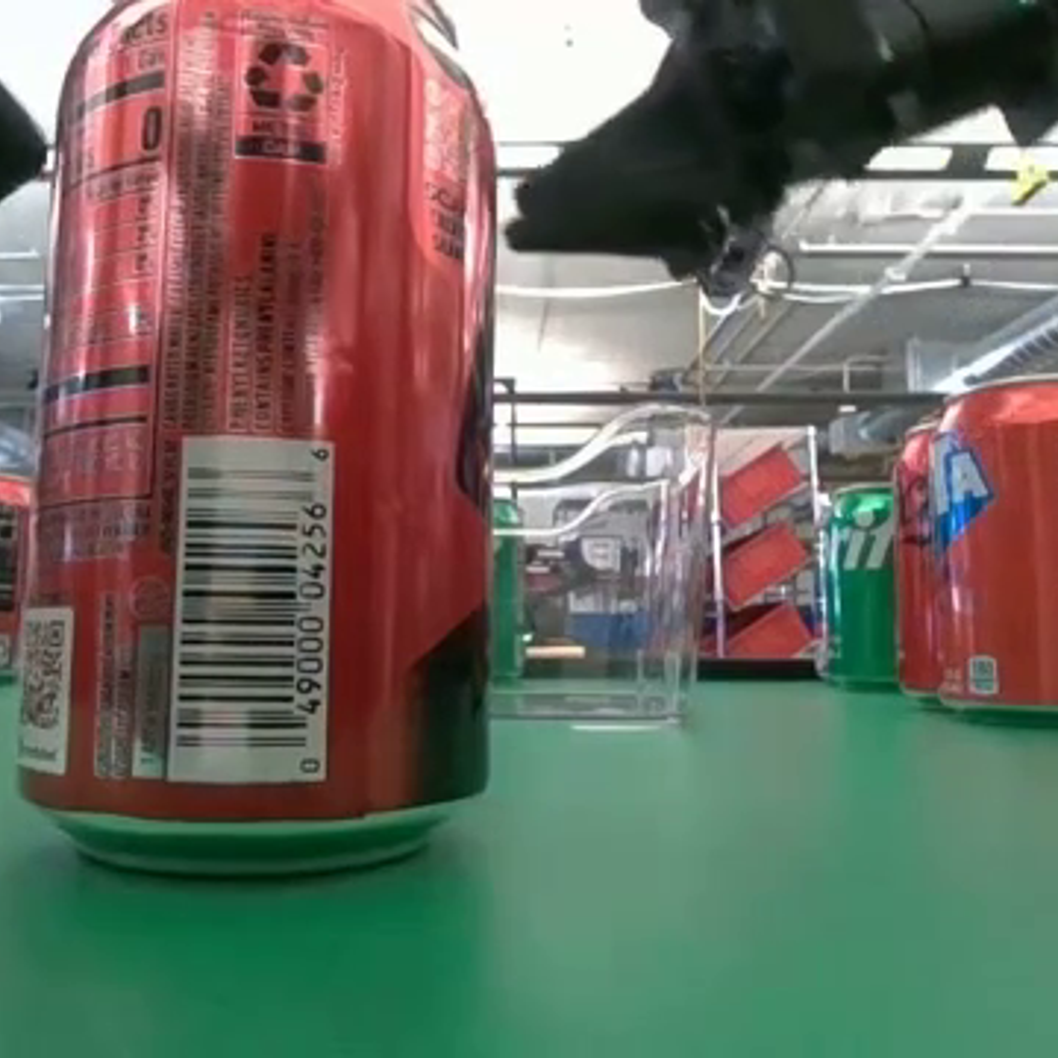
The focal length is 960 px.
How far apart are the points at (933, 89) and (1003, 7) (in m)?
0.035
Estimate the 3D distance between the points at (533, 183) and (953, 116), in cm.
16.6
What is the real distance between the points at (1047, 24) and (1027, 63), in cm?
1.3
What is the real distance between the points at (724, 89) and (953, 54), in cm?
9.8
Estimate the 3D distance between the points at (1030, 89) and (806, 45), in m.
0.154
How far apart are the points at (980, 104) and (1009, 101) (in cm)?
2.4
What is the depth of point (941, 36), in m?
0.340
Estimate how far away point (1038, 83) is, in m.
0.360
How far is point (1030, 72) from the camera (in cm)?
35.7
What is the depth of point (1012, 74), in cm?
35.5
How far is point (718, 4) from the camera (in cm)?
35.1
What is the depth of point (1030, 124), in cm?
37.2
